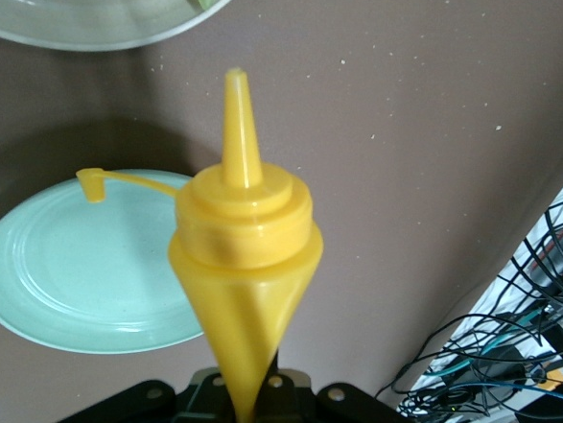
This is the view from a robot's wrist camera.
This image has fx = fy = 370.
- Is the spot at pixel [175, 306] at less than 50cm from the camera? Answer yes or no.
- Yes.
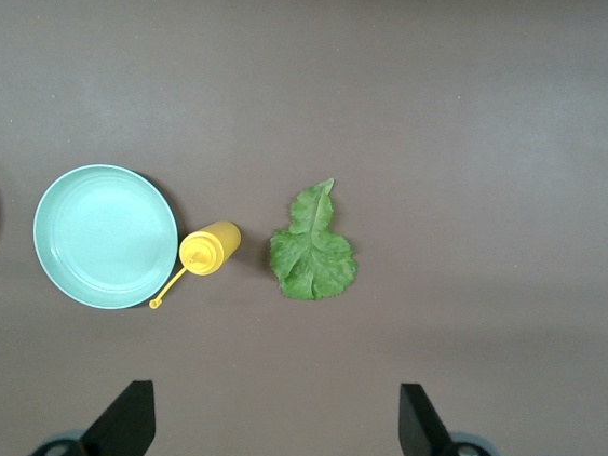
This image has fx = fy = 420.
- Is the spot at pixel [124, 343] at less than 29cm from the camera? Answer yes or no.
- No.
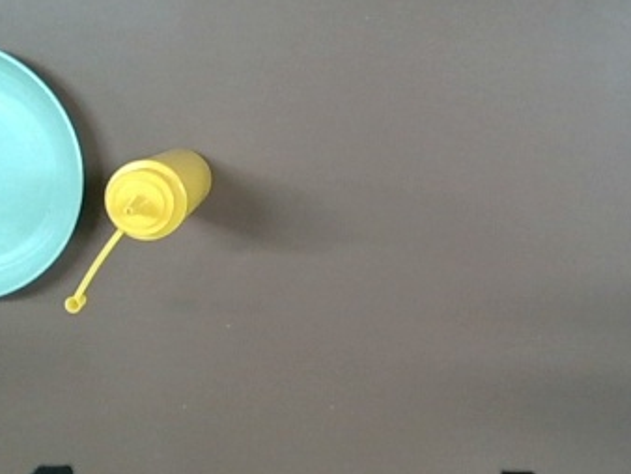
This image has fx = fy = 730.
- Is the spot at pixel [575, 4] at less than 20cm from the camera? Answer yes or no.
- No.
